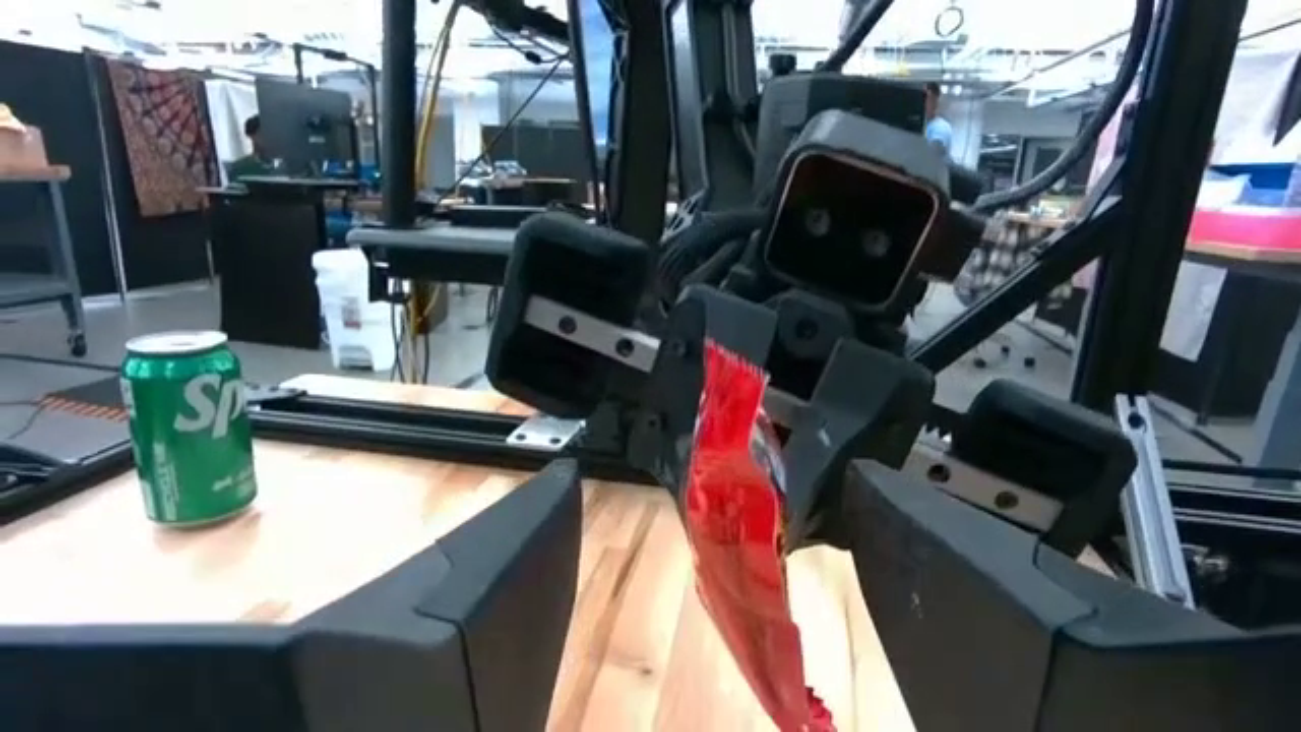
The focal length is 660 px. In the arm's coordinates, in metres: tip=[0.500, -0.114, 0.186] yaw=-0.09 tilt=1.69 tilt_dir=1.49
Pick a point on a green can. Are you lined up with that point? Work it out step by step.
Green can: at (183, 385)
Going straight down, the gripper lands at: (717, 486)
Offset right in the image ≈ -0.298 m
Offset up in the image ≈ 0.290 m
Image right, in the arm's axes = (cos(yaw), sin(yaw)) = (cos(-0.09), sin(-0.09)) = (0.996, -0.090)
Image up, in the arm's axes = (-sin(yaw), cos(yaw)) = (0.090, 0.996)
Move = offset right × image right + offset up × image up = -0.298 × (0.996, -0.090) + 0.290 × (0.090, 0.996) = (-0.271, 0.316) m
New position = tip + move = (0.500, -0.114) + (-0.271, 0.316) = (0.229, 0.202) m
Length of the move = √((-0.271)² + 0.316²) = 0.416 m
Lined up (within 0.02 m)? 0.416 ≥ 0.02, so no
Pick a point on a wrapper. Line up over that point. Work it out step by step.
Wrapper: at (734, 495)
Going straight down, the gripper lands at: (717, 486)
Offset right in the image ≈ 0.002 m
Offset up in the image ≈ -0.008 m
Image right, in the arm's axes = (cos(yaw), sin(yaw)) = (cos(-0.09), sin(-0.09)) = (0.996, -0.090)
Image up, in the arm's axes = (-sin(yaw), cos(yaw)) = (0.090, 0.996)
Move = offset right × image right + offset up × image up = 0.002 × (0.996, -0.090) + (-0.008) × (0.090, 0.996) = (0.001, -0.008) m
New position = tip + move = (0.500, -0.114) + (0.001, -0.008) = (0.501, -0.122) m
Length of the move = √(0.001² + (-0.008)²) = 0.008 m
Lined up before moving (within 0.02 m)? 0.008 < 0.02, so yes
